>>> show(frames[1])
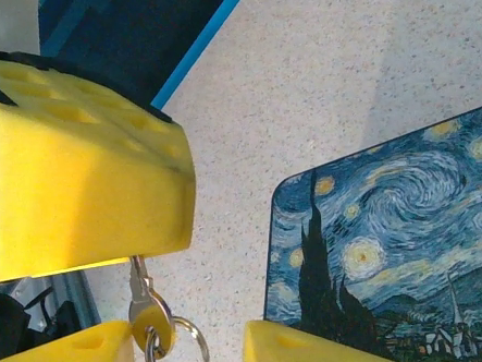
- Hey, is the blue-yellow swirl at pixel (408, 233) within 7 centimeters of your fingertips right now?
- no
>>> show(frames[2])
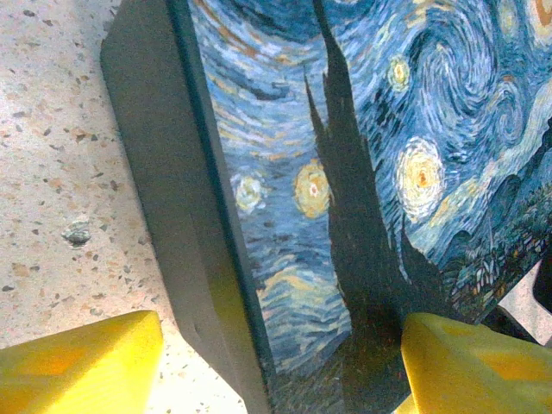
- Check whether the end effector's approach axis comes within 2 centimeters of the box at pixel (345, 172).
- no
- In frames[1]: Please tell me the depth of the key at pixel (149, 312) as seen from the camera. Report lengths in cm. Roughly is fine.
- 9 centimeters or so.
